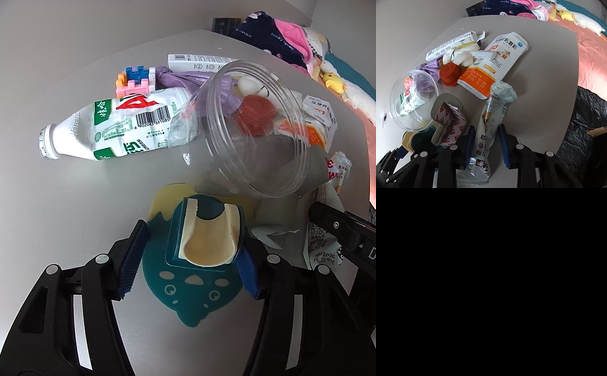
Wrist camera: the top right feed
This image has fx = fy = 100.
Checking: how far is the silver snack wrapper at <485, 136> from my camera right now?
10.1 cm.
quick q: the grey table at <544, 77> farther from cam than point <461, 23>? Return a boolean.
False
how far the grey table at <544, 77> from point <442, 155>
16.3 cm.
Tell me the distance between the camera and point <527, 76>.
15.0 cm.
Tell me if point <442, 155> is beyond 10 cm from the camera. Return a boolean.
False
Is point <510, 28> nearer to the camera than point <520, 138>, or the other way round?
Point <520, 138>.
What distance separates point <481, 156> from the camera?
8.7 cm.
